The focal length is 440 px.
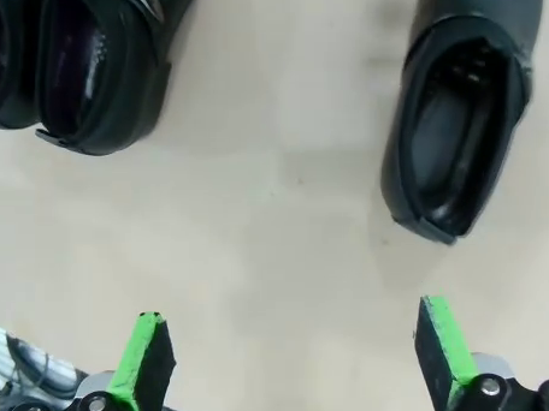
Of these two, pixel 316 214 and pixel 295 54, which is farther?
pixel 316 214

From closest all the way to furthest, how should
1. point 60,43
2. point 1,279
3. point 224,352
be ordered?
point 60,43 < point 224,352 < point 1,279

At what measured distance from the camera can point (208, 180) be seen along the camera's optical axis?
0.354m

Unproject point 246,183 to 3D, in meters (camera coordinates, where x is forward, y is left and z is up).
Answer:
(0.348, 0.023, 0.018)

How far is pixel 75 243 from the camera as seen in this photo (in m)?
0.408

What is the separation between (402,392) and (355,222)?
17.6cm

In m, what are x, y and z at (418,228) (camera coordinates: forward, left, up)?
(0.234, -0.080, -0.013)

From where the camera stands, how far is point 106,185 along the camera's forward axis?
1.245ft

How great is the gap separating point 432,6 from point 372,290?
0.744 feet

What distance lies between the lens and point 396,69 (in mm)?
295

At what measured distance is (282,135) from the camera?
1.080ft

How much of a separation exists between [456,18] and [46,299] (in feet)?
1.568

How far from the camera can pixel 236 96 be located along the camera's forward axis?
328 millimetres

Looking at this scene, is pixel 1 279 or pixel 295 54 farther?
pixel 1 279

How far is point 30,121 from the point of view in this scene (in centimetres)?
32.5

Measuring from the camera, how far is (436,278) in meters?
0.334

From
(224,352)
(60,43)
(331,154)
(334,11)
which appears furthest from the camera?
(224,352)

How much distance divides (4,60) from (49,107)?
70 mm

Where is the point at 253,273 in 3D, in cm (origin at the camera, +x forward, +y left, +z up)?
(37.0, 1.8, -5.8)

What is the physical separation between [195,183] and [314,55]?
0.462ft

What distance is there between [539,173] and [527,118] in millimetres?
44

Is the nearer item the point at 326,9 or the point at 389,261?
the point at 326,9

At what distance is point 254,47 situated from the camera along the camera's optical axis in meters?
0.314
